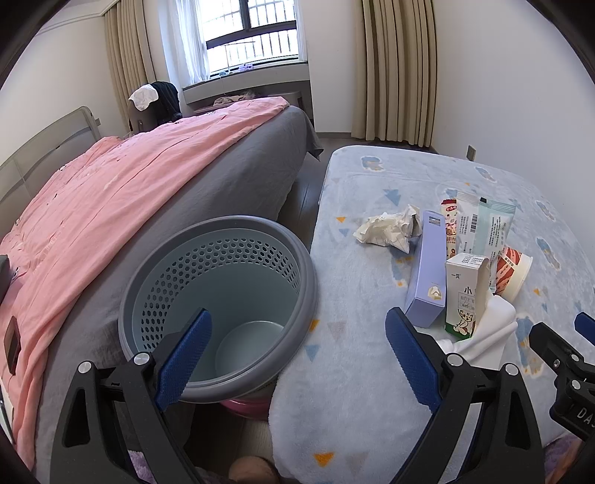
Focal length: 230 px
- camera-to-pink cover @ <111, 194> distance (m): 0.35
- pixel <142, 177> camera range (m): 0.39
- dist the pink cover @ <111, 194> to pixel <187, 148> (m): 0.22
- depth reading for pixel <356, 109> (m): 1.57
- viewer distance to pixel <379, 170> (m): 0.45
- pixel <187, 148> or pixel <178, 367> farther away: pixel <187, 148>
